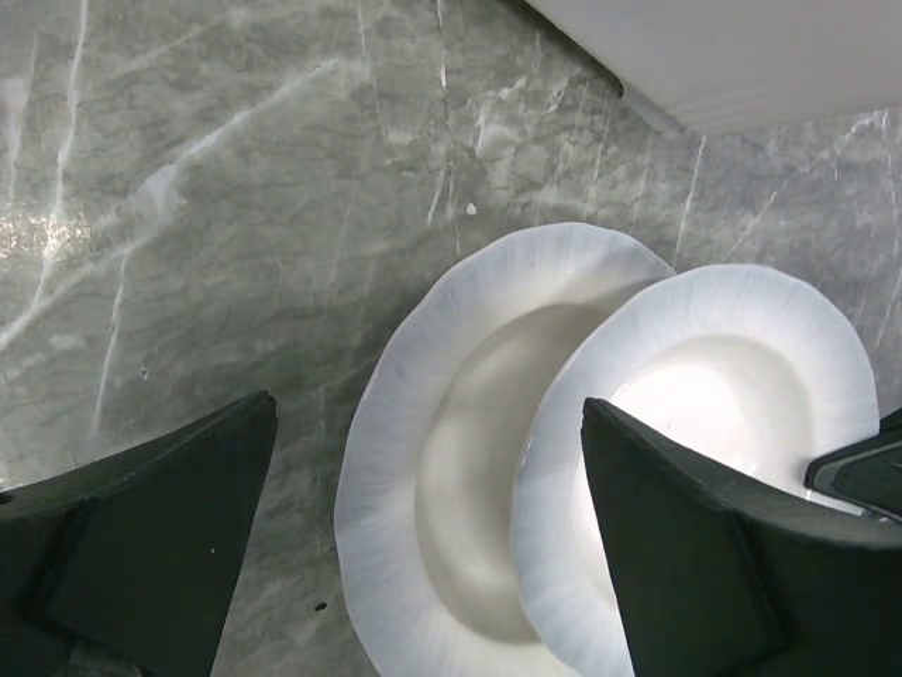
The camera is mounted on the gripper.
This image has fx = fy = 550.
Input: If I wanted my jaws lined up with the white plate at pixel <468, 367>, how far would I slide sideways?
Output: 1.3 cm to the right.
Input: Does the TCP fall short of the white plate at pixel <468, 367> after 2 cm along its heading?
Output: yes
